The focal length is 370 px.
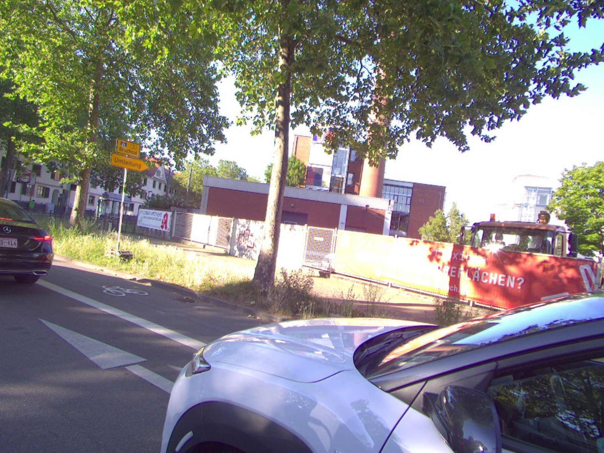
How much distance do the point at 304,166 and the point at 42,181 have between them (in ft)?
129

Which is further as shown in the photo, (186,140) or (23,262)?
(186,140)

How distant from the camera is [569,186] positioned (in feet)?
90.6

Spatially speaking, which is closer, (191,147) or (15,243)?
(15,243)

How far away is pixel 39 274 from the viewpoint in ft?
19.5

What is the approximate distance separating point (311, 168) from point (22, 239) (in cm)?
4996

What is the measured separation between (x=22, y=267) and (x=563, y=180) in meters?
31.3

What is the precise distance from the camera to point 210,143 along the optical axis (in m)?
18.4

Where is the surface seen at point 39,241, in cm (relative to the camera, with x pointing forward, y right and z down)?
(598, -427, 24)

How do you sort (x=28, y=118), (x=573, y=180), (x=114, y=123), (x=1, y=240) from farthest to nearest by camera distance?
(x=28, y=118), (x=573, y=180), (x=114, y=123), (x=1, y=240)

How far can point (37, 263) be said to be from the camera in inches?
235

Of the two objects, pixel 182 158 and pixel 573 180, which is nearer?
pixel 182 158

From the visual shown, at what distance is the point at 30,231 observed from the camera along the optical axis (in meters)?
5.76

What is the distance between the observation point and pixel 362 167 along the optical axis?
56190 mm

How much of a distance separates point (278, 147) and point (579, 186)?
27.1m

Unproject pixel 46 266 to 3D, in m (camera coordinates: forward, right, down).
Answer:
(6.02, -4.20, 0.64)

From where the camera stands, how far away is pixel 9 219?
19.6ft

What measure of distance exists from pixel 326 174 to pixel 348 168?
9954 mm

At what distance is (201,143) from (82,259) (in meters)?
10.9

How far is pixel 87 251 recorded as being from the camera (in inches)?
432

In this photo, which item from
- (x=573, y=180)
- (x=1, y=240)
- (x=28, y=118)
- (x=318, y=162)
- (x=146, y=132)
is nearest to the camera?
(x=1, y=240)

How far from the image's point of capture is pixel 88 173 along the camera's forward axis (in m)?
15.8

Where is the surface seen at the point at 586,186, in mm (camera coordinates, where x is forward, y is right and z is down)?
(24634, 18479, -2503)
